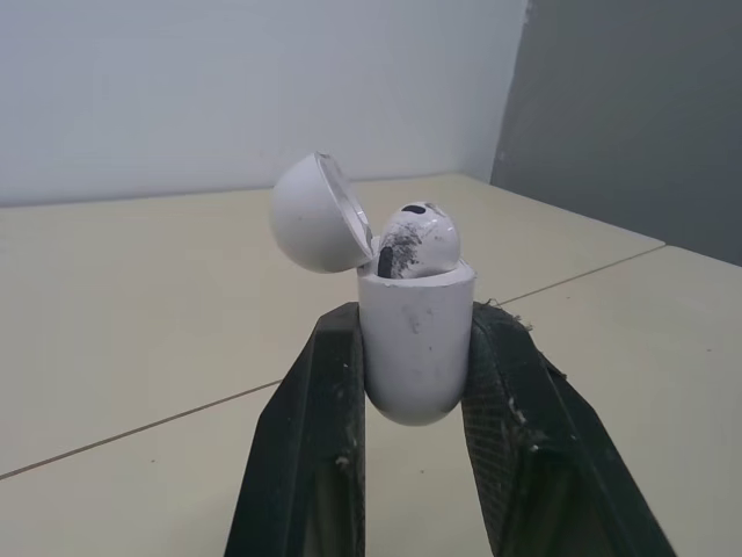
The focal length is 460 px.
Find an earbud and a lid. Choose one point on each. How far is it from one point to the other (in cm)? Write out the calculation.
Earbud: at (419, 246), depth ≈ 7.6 cm
Lid: at (318, 217), depth ≈ 7.2 cm
Offset in the image plane ≈ 1.7 cm
Depth offset = 7.6 − 7.2 = 0.4 cm
Total distance = √(offset in the image plane² + depth offset²) = √(1.7² + 0.4²) = 1.7 cm
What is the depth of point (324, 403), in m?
0.06
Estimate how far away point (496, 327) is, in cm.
7.7
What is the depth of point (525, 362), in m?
0.07
